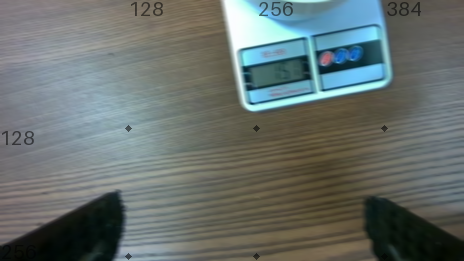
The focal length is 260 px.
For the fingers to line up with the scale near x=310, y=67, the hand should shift 5.8 cm right.
